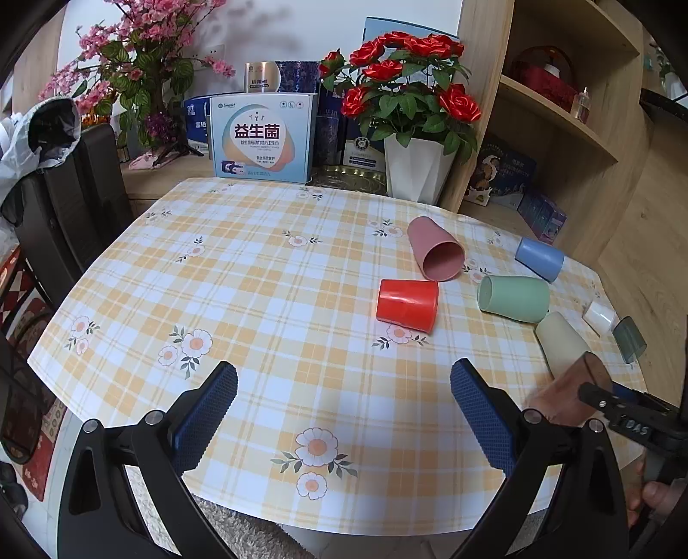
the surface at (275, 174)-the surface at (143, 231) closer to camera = the surface at (143, 231)
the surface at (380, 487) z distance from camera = 18.6 centimeters
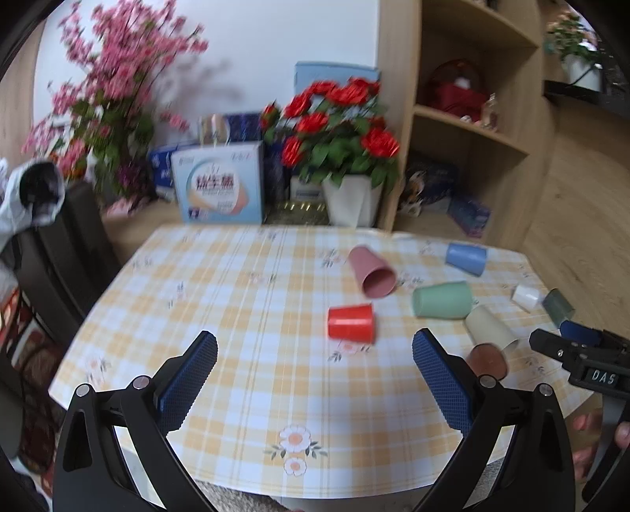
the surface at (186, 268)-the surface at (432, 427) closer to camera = the surface at (432, 427)
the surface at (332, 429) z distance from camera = 25.6 centimeters
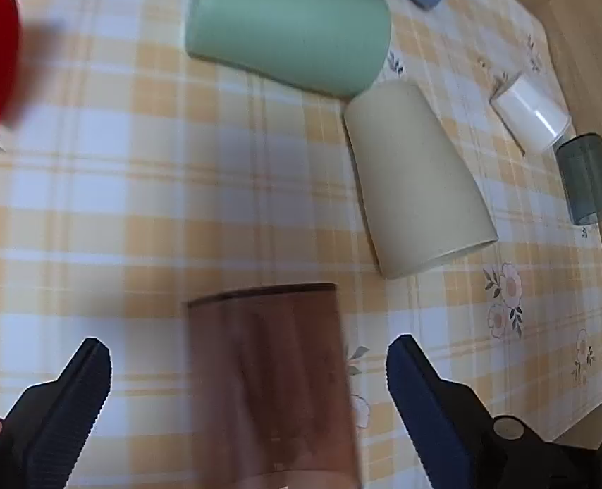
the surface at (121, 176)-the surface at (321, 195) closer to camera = the surface at (121, 176)
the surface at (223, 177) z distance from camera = 22.5 centimeters
